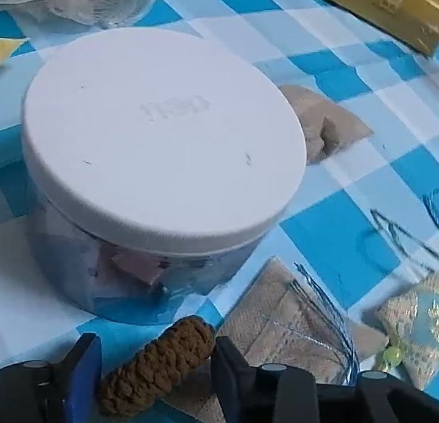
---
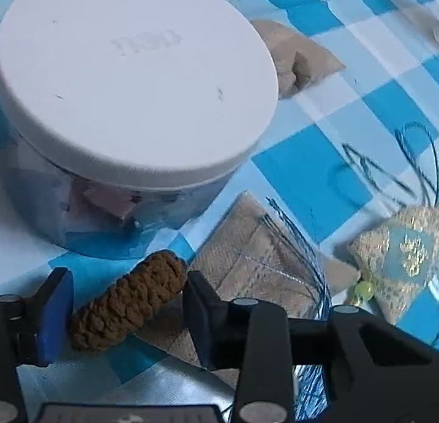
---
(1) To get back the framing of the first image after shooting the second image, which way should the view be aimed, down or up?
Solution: up
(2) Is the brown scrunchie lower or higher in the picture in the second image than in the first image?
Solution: higher
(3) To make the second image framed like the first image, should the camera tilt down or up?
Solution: up
